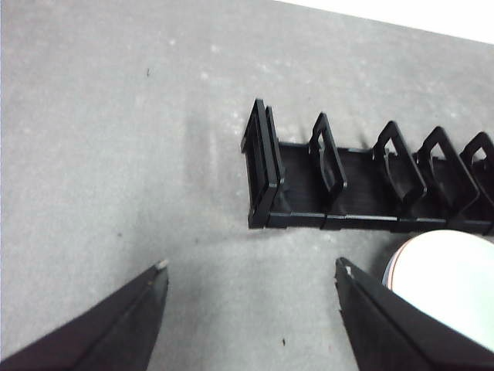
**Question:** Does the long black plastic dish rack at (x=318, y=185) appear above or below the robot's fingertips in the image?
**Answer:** Above.

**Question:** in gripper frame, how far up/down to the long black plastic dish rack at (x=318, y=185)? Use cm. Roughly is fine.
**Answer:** Down by 7cm.

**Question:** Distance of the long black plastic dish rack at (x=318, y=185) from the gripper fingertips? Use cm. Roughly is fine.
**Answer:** 30cm.

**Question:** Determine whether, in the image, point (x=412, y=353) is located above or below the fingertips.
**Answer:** Below.

